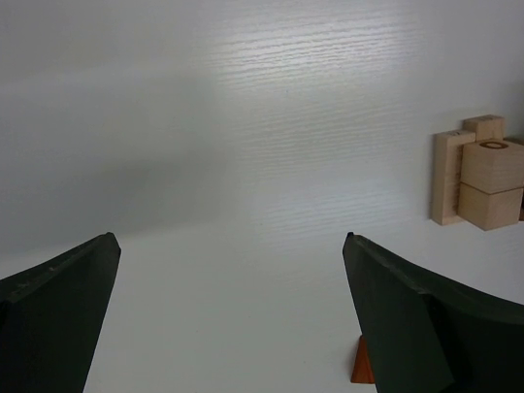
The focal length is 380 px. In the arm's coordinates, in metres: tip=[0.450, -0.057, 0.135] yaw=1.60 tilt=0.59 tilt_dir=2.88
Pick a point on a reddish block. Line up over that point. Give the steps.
Reddish block: at (360, 361)
Going straight down, the gripper lands at: (202, 168)
Gap right in the image ≈ 0.142 m
Gap up in the image ≈ -0.196 m
Image right, in the arm's axes = (cos(yaw), sin(yaw)) = (cos(1.60), sin(1.60)) = (-0.029, 1.000)
Image up, in the arm's axes = (-sin(yaw), cos(yaw)) = (-1.000, -0.029)
Move = gap right · image right + gap up · image up = 0.142 · (-0.029, 1.000) + (-0.196) · (-1.000, -0.029) = (0.192, 0.148) m
New position = tip + move = (0.450, -0.057) + (0.192, 0.148) = (0.642, 0.091) m
Distance to move = √(0.192² + 0.148²) = 0.242 m
Lined up before the move (within 0.02 m)? 0.242 ≥ 0.02, so no
